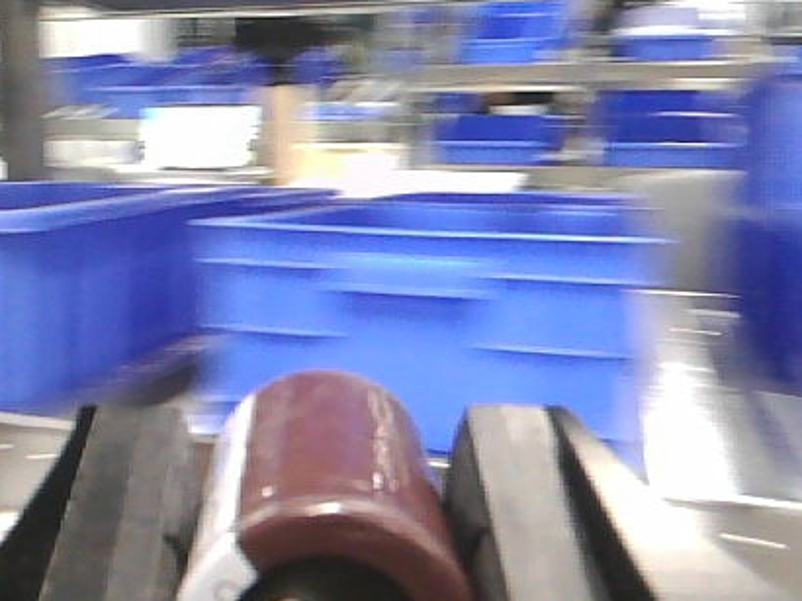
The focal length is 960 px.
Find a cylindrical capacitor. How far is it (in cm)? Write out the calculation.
Pixel: (323, 596)
Opposite edges: (196, 543), (450, 543)
Size in the image = 450 - 196 = 254 px
True size ≈ 2.6 cm
Distance = focal length · true size / size in the image = 960 · 2.6 / 254 = 9.8 cm
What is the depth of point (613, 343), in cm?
62.1
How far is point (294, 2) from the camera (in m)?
1.410
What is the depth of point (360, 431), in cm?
11.4
